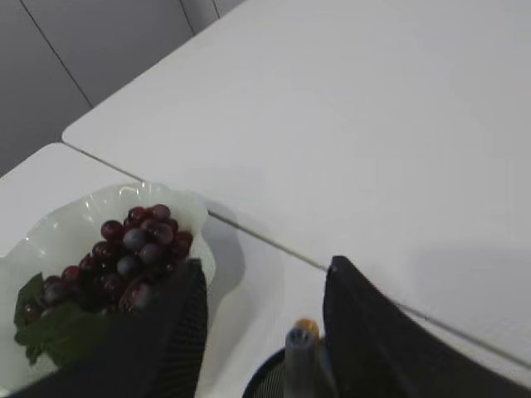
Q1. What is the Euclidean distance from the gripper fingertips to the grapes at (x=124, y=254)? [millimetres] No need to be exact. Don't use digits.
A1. Two hundred sixty-six millimetres.

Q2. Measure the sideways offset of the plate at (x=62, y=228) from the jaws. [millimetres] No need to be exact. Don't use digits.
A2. Two hundred three millimetres left.

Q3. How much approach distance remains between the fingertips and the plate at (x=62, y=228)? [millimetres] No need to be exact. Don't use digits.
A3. Two hundred seventy-four millimetres.

